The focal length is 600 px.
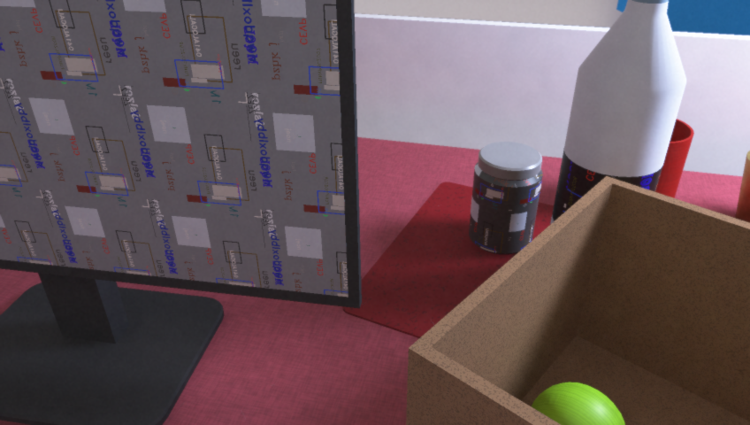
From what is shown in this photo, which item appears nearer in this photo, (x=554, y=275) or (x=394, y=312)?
(x=554, y=275)

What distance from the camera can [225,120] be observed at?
402 millimetres

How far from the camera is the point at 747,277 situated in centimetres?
44.0

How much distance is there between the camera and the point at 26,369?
533 millimetres

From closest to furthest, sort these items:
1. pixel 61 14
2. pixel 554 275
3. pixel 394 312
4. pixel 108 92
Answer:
pixel 61 14
pixel 108 92
pixel 554 275
pixel 394 312

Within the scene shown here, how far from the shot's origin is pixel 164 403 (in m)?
0.50

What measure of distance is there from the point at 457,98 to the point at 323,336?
54.2 centimetres

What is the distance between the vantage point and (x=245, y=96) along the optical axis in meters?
0.39

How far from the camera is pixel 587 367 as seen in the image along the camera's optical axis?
0.54m

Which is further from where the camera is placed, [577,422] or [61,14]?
[577,422]

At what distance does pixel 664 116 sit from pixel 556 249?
0.16 m

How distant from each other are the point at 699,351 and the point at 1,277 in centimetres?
70.5

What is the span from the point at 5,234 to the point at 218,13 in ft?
0.94

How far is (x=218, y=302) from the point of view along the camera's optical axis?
610 millimetres

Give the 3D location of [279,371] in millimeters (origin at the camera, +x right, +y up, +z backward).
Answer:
(-87, -145, -543)

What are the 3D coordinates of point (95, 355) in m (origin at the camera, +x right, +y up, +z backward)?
(-0.257, -0.131, -0.547)

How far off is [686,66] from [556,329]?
22.21 inches

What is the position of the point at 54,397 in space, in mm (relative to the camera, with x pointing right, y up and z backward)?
(-273, -157, -506)

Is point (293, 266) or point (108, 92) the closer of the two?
point (108, 92)

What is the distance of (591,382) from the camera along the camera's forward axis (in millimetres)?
522

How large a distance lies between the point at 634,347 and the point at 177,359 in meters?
0.41

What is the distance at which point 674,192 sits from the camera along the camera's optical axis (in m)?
0.72

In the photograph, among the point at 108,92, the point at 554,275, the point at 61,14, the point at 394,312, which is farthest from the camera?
the point at 394,312
